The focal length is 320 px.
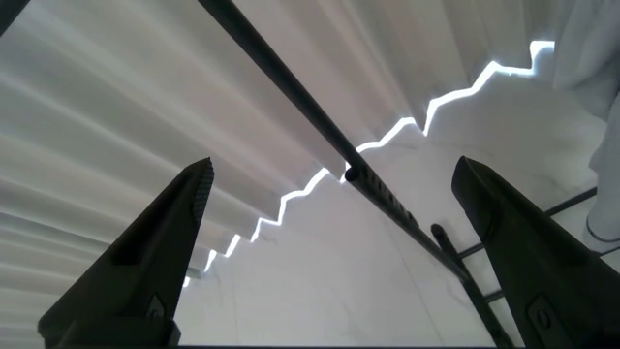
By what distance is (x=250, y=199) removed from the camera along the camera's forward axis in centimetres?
131.0

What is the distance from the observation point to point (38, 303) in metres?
1.378

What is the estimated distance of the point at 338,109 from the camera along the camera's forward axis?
1.110 metres

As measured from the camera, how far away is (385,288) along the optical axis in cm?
104.2

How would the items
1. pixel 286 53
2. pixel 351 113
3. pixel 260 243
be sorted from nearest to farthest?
pixel 286 53, pixel 351 113, pixel 260 243

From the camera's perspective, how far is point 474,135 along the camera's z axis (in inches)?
44.18

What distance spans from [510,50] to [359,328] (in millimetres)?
1108

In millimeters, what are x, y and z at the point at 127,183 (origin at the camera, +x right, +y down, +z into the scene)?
(-608, 28, 1056)

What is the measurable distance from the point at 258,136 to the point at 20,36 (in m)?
0.636

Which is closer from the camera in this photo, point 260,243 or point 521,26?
point 521,26

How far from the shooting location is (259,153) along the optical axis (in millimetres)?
1156

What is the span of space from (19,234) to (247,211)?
786mm

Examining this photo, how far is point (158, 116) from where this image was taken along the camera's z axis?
0.924m

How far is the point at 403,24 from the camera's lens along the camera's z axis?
3.053 feet

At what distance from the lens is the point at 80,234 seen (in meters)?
1.152

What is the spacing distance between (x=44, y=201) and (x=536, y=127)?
161.4 cm

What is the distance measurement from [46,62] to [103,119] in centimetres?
19.8

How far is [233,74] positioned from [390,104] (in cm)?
59.0

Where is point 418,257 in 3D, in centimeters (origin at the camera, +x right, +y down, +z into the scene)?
(36.5, 26.9, 102.9)

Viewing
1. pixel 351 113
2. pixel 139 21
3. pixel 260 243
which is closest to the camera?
pixel 139 21

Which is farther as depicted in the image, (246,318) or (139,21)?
(246,318)

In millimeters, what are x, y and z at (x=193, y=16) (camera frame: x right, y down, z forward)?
(-270, -376, 739)

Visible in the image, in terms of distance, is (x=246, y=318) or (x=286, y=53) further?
(x=246, y=318)
